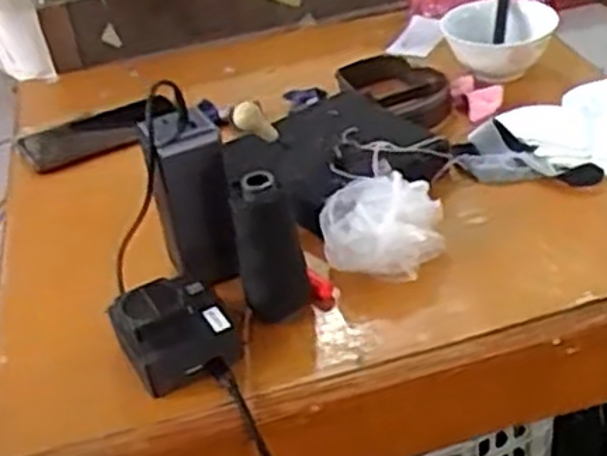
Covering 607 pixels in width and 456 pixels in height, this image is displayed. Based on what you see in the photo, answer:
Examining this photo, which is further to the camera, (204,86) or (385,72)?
(204,86)

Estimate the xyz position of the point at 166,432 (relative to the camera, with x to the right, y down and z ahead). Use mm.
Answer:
(-89, 134, 586)

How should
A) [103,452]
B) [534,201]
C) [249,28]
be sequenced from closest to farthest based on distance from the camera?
1. [103,452]
2. [534,201]
3. [249,28]

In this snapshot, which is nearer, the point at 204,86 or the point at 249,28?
the point at 204,86

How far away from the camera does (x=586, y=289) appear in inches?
24.60

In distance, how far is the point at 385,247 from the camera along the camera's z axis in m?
0.657

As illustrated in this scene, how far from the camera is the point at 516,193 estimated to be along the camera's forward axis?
0.753 meters

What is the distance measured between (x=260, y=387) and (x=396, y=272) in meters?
0.140

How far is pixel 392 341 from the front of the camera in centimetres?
61.5

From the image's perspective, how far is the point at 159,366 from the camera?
0.598 meters

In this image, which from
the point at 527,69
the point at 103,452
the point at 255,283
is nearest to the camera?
the point at 103,452

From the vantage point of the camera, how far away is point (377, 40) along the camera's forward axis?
1.107 metres

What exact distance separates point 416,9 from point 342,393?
0.622 m

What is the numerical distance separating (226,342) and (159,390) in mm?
54

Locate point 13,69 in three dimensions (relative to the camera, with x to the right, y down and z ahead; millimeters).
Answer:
(-358, -196, 1127)

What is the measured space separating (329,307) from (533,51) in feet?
1.287

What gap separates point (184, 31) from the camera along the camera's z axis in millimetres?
1132

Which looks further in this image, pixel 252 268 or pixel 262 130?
pixel 262 130

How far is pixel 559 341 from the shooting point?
24.19 inches

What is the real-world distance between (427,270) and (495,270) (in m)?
0.052

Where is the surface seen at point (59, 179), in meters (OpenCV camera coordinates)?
(-0.247, -0.049, 0.924)

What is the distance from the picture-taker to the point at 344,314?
2.176 feet

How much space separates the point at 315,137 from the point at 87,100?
42.1 cm
